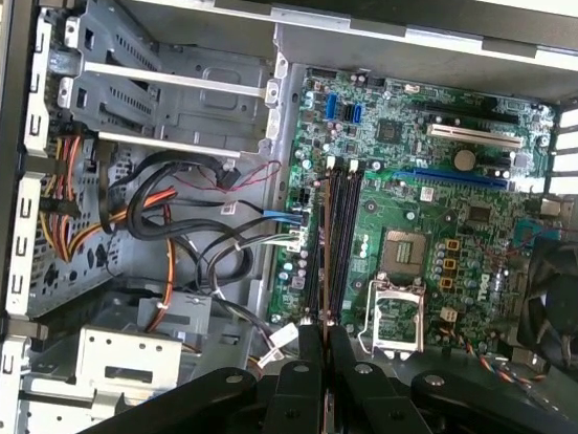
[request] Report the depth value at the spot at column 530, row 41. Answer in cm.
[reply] 22.8
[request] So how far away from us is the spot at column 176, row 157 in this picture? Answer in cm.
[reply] 29.5
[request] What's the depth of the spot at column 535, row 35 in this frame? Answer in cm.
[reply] 22.7
